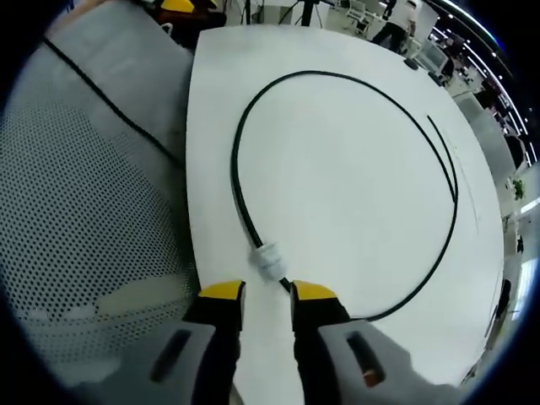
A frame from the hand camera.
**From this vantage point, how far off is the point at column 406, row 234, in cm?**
It's 17.4 centimetres away.

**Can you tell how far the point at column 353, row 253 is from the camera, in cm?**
16.3 centimetres.

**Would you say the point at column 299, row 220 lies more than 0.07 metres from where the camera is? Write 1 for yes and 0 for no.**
1

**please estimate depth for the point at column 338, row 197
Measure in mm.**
179 millimetres or so.

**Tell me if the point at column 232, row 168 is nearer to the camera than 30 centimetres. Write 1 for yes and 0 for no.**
1

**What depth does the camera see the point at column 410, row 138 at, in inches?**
Somewhere near 8.9 inches.

